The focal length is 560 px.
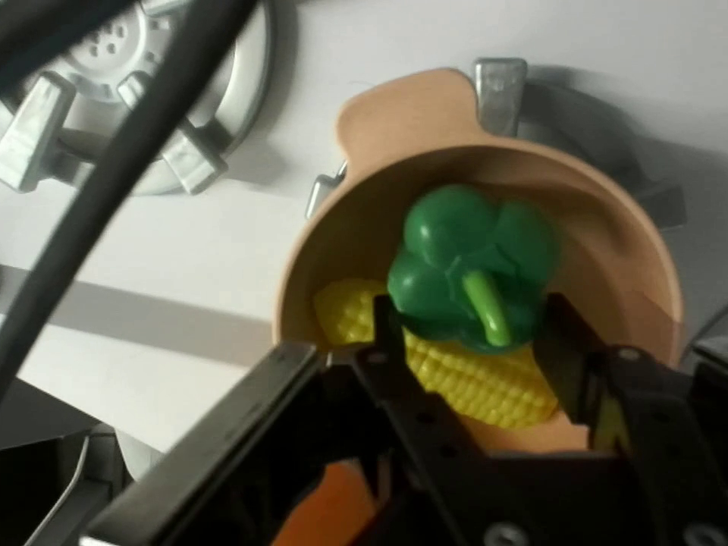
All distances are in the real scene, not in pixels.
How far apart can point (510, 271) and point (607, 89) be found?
10.8 centimetres

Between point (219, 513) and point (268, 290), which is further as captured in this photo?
point (268, 290)

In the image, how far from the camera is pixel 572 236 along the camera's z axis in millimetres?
189

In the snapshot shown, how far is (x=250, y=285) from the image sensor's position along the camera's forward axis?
250 millimetres

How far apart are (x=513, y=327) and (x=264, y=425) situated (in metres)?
0.07

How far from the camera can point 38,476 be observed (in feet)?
4.38

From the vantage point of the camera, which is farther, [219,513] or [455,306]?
[455,306]

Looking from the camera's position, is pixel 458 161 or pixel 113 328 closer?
pixel 458 161

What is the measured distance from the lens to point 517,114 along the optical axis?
19.1 centimetres

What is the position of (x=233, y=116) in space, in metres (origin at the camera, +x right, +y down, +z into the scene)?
(-0.051, -0.061, 0.218)

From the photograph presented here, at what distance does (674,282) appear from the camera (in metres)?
0.15

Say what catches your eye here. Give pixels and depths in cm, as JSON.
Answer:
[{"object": "green pepper", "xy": [456, 262], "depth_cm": 14.4}]

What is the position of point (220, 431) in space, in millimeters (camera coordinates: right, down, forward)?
(-26, 29, 100)

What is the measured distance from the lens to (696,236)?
22.3 centimetres

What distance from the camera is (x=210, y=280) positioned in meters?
0.25

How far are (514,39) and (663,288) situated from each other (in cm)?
10.8

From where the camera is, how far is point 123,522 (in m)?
0.08

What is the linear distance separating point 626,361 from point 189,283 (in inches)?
7.52
